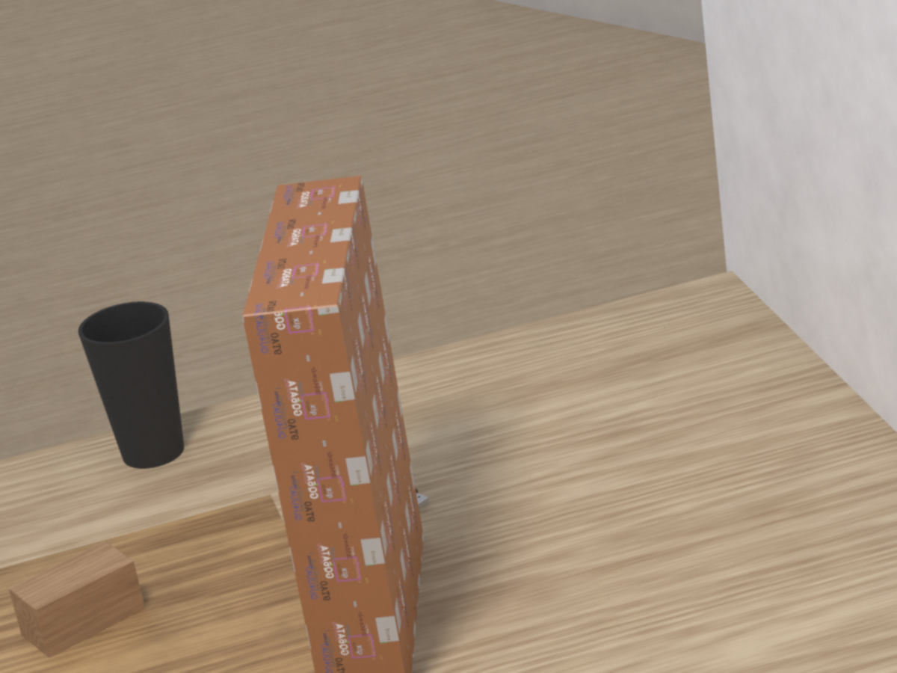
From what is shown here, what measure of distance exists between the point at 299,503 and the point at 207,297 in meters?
2.48

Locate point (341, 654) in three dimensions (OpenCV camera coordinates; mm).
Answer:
(-65, 192, 1354)

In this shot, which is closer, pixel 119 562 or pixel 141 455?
pixel 119 562

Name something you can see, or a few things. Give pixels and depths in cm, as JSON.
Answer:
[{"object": "cup", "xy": [136, 380], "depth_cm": 163.0}]

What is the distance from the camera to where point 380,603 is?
133.6 cm

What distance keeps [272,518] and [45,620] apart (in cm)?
19.6

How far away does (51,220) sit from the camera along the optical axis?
415.9 cm

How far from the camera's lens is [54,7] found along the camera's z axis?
5334 mm

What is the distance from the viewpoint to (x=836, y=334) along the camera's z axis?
1633mm

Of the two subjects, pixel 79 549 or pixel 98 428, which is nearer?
pixel 79 549

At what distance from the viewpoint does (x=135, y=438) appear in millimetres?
1657

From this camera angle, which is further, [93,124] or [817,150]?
[93,124]

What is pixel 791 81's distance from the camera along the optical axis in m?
1.59

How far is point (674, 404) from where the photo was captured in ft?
5.40

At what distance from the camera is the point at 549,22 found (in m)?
4.75

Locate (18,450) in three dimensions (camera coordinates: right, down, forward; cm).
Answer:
(-64.8, 17.2, 337.4)

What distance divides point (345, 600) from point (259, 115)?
10.604ft

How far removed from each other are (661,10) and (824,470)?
3.12 meters
